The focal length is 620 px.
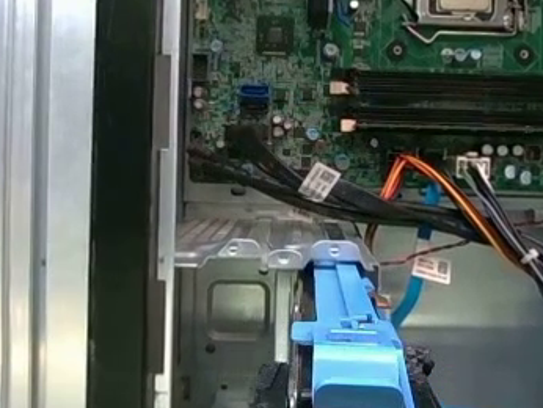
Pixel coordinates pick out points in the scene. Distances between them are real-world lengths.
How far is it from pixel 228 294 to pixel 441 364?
0.137 m

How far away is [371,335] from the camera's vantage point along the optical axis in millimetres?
145

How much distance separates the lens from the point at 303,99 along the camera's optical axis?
13.96 inches

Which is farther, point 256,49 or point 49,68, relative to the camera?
point 49,68

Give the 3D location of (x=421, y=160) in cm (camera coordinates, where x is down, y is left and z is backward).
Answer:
(-2.5, -8.5, -34.9)

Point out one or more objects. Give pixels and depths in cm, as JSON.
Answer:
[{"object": "blue carrier", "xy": [355, 364], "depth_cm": 12.6}]

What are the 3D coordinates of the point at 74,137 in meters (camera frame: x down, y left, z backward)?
(-0.041, 0.119, -0.381)

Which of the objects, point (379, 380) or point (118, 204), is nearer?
point (379, 380)

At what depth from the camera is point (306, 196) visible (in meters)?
0.298

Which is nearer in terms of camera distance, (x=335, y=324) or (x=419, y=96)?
(x=335, y=324)

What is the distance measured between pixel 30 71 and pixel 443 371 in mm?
311

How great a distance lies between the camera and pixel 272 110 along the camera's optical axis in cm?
35.6

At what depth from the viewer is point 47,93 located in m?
0.381

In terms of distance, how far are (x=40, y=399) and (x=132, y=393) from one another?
0.706 feet

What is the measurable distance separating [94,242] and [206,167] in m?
0.136

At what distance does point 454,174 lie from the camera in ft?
1.119

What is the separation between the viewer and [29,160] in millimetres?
383

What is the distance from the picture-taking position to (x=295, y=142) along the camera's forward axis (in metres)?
0.356
